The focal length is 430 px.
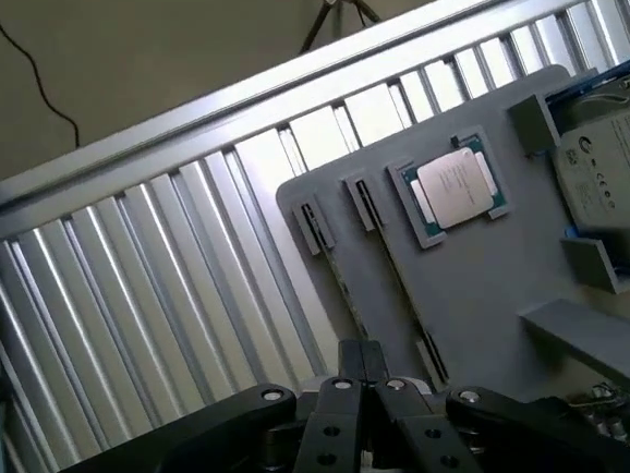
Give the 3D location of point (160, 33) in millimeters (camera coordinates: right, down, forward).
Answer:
(-413, -545, 1148)

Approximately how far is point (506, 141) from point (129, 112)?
43.55 inches

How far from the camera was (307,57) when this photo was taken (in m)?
0.285

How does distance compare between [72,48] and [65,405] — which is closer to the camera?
[65,405]

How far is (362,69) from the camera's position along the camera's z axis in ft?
0.937

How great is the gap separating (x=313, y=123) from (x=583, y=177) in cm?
16.9

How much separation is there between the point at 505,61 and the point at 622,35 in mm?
82

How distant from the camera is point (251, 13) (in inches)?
44.64

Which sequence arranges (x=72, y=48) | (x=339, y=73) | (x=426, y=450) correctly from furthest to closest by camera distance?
(x=72, y=48) → (x=339, y=73) → (x=426, y=450)

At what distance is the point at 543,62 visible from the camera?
28.2 cm

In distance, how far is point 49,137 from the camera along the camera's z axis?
1163mm

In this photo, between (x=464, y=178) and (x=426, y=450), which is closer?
(x=426, y=450)

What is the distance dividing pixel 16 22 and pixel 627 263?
1.479 m

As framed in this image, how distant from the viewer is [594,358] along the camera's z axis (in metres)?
0.200

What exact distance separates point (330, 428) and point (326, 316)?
205mm

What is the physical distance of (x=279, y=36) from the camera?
1.129 meters

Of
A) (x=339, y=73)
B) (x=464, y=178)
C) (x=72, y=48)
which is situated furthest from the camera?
(x=72, y=48)

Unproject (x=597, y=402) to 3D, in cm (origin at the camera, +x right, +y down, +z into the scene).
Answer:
(16.2, 9.5, 23.9)

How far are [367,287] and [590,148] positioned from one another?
0.498 feet

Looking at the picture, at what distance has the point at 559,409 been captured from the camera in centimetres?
24.0

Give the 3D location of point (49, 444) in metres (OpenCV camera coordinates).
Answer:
(-0.186, 0.145, 0.303)

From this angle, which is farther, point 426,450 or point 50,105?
point 50,105

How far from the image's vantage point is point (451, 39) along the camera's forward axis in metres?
0.283
